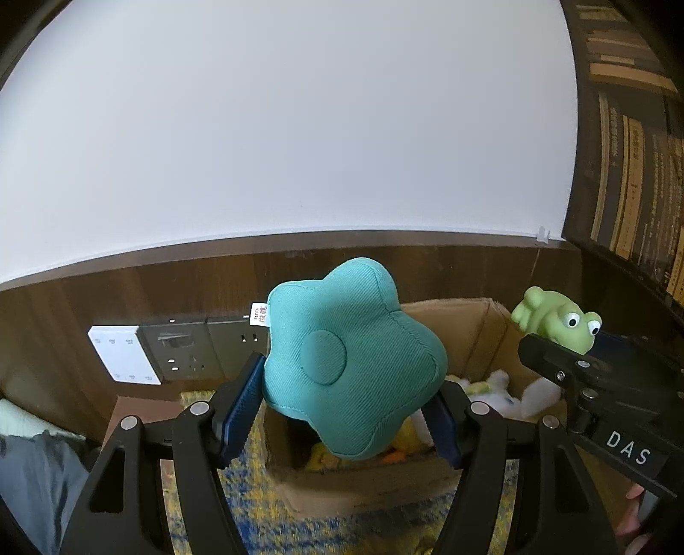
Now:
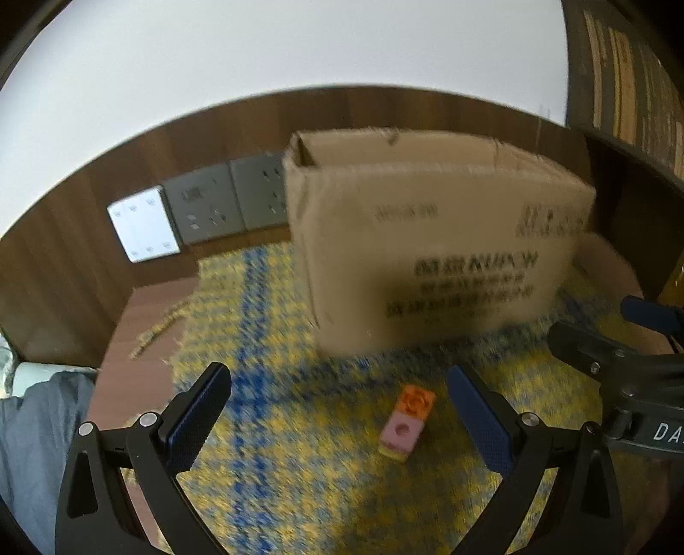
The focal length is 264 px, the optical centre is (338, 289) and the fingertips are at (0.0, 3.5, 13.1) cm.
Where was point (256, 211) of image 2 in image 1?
[234, 365]
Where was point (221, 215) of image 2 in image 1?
[200, 364]
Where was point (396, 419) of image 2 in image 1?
out of view
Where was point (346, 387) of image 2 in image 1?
[319, 542]
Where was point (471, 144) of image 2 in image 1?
[461, 308]
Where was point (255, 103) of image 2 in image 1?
[230, 262]
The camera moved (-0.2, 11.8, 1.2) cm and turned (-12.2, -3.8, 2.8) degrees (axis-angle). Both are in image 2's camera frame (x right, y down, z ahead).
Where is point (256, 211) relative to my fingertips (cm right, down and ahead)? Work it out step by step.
Match in image 1: (234, 365)
Lens distortion: too large to triangulate
Depth: about 27.9 cm
Right of the camera: about -9.3 cm
Down from the camera: about -8.8 cm
Offset = (right, down, depth) - fingertips = (-9.3, -8.8, 27.9) - (0.0, 3.5, 13.1) = (-9.3, -12.3, 14.8) cm
Between the fingers? no
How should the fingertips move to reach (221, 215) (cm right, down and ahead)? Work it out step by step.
Match in image 1: (200, 364)
Lens distortion: too large to triangulate
Depth: about 27.3 cm
Right of the camera: about -13.5 cm
Down from the camera: about -8.5 cm
Offset = (right, down, depth) - fingertips = (-13.5, -8.5, 27.3) - (0.0, 3.5, 13.1) = (-13.5, -12.0, 14.2) cm
Between the fingers? no
